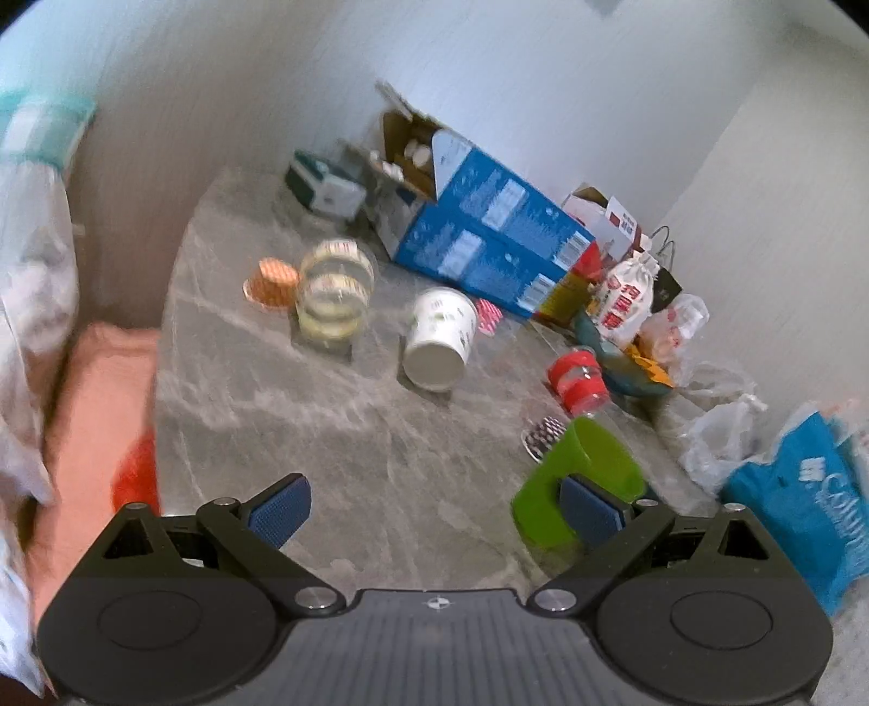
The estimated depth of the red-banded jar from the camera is 0.48 metres.
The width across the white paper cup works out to 0.06 metres.
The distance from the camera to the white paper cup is 0.32 metres.
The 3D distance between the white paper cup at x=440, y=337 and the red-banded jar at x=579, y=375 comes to 0.23 metres.
